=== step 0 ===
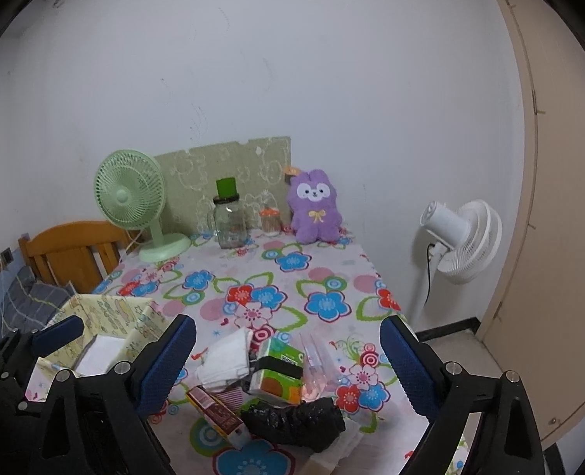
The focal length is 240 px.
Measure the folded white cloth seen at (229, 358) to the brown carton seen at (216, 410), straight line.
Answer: 7.5 cm.
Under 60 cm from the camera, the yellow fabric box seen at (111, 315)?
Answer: Yep.
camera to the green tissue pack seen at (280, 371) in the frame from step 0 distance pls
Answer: 22.6 cm.
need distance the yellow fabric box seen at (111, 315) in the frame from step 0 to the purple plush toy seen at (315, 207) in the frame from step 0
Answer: 52.7 cm.
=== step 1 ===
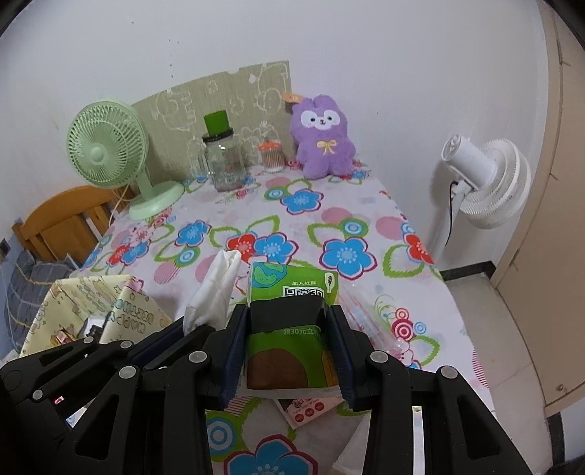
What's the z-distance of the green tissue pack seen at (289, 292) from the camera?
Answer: 11.6 cm.
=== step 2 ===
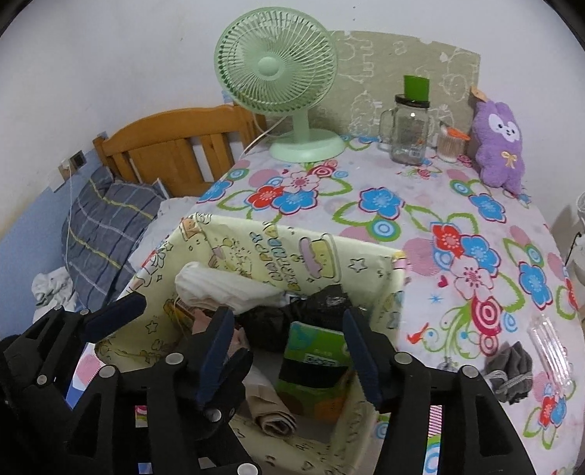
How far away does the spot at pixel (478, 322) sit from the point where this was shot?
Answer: 19.3 cm.
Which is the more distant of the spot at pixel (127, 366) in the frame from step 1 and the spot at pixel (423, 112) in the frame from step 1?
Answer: The spot at pixel (423, 112) in the frame from step 1.
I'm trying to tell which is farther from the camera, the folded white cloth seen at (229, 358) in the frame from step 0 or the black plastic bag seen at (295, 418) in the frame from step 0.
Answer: The folded white cloth.
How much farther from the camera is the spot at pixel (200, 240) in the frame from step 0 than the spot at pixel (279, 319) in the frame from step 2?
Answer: 51.7 cm.
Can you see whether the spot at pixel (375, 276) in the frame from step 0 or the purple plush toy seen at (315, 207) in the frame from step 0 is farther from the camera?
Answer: The purple plush toy seen at (315, 207) in the frame from step 0.
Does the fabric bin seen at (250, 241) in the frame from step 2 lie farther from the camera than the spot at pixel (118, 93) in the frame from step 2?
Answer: Nope.
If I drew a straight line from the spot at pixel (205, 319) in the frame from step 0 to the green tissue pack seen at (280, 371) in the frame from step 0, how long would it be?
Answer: 20.6 cm.
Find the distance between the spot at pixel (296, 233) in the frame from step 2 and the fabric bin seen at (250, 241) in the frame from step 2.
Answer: 4.5 cm.
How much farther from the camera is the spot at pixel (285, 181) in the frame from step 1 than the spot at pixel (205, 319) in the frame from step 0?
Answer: 16.6 cm.
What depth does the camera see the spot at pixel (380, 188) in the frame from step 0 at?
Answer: 73.9 cm.
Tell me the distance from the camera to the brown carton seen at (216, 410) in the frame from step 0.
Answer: 17.8 cm.
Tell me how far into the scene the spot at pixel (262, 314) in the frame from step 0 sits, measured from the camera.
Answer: 38.9 cm.
